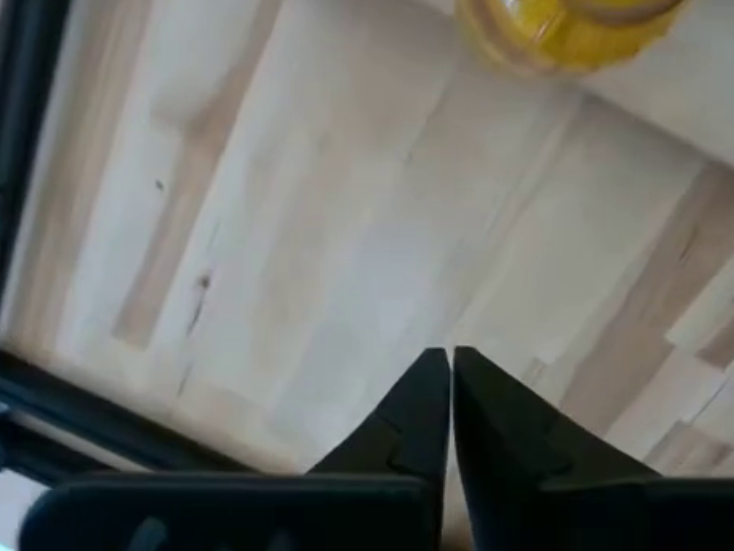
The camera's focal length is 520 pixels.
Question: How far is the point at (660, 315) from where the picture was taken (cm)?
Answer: 28.2 cm from the camera.

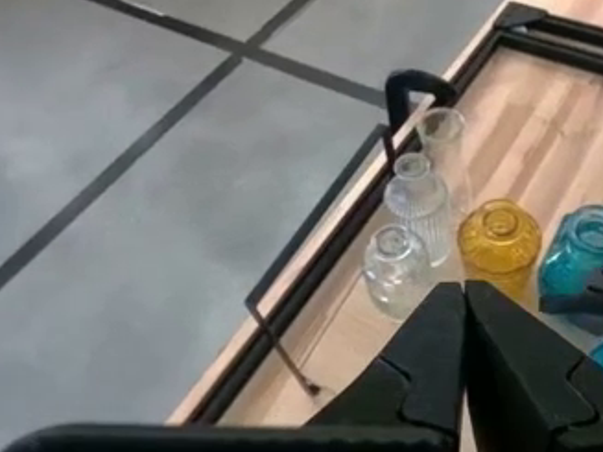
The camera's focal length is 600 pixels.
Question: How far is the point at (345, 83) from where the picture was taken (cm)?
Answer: 213.7 cm from the camera.

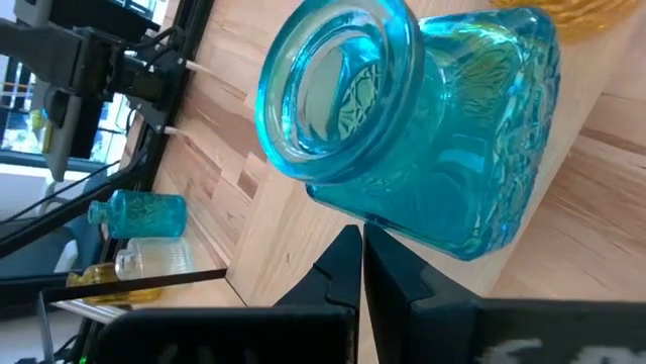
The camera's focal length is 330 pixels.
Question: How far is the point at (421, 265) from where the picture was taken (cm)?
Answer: 7.4 cm from the camera.

